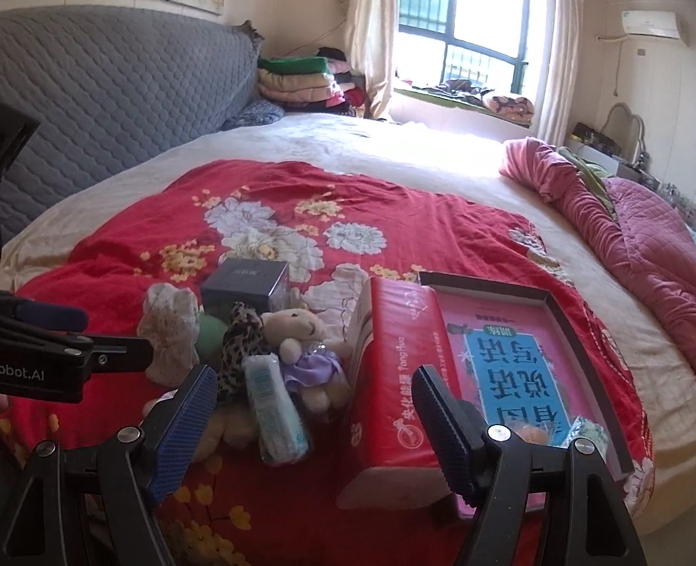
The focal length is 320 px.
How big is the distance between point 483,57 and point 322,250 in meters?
3.744

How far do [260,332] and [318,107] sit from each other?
6.201 ft

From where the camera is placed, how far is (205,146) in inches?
36.03

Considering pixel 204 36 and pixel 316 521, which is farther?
pixel 204 36

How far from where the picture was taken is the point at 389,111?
101.58 inches

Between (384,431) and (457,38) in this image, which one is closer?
(384,431)

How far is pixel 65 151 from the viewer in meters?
0.492

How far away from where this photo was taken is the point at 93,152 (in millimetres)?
588

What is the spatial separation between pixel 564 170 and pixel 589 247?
1.036ft

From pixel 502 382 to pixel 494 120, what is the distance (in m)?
3.042

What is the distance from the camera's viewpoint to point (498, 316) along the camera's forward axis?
15.67 inches

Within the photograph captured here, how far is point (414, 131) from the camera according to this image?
61.93 inches

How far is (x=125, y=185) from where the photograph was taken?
2.021 ft

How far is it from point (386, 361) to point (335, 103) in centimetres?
197.2

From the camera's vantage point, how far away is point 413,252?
20.22 inches

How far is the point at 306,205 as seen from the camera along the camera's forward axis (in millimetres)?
608

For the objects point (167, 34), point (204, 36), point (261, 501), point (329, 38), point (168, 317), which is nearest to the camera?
point (261, 501)

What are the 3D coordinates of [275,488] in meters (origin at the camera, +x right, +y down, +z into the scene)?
(-0.051, 0.155, 0.199)

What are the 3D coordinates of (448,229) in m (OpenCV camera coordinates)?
(0.197, -0.103, 0.595)

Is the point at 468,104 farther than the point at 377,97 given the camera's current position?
Yes

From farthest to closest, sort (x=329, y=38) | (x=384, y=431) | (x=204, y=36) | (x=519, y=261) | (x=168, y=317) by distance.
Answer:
(x=329, y=38) > (x=204, y=36) > (x=519, y=261) > (x=168, y=317) > (x=384, y=431)

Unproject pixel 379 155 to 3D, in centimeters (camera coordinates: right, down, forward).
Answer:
(11.3, -42.8, 101.3)

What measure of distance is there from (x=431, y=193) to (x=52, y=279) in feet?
2.598
